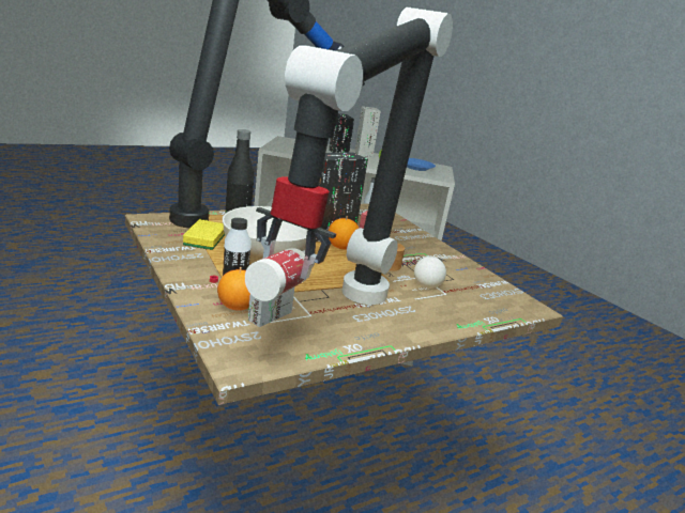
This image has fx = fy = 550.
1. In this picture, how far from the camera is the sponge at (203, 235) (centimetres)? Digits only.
116.8
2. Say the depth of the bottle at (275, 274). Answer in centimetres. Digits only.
71.0
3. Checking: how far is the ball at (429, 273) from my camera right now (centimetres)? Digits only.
111.3
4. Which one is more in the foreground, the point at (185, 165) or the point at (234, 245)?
point at (234, 245)
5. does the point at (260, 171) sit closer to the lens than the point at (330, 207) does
Nope
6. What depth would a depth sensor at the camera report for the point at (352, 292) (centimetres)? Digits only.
103.4
